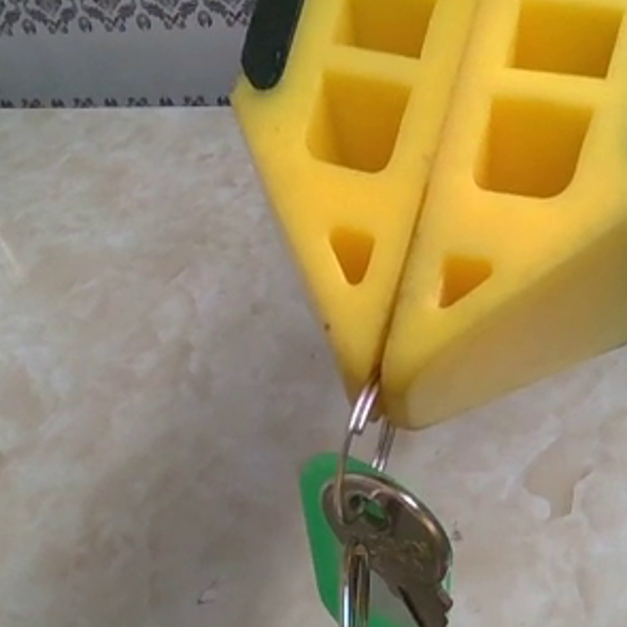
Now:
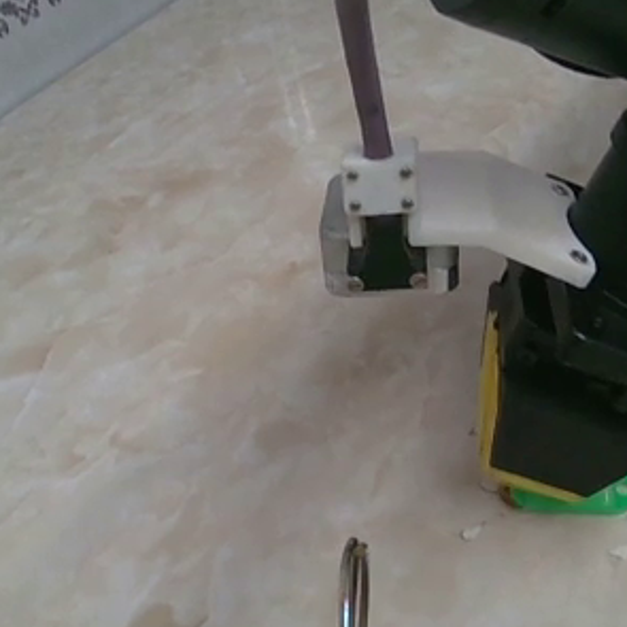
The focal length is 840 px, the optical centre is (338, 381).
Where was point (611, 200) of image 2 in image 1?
moved
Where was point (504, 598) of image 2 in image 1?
out of view
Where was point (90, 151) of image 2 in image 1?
out of view
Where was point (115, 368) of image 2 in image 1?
out of view
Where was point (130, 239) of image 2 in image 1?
out of view
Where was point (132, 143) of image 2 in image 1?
out of view
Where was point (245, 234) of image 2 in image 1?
out of view
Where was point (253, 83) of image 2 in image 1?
out of view
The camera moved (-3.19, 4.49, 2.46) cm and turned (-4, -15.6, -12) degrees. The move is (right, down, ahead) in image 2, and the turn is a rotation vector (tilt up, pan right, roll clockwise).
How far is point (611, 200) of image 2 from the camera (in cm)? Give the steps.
Match in image 1: it moved, so can't triangulate
Depth ~ 22.5 cm
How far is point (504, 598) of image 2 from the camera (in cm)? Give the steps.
Match in image 1: out of view, so can't triangulate
Depth ~ 29.7 cm
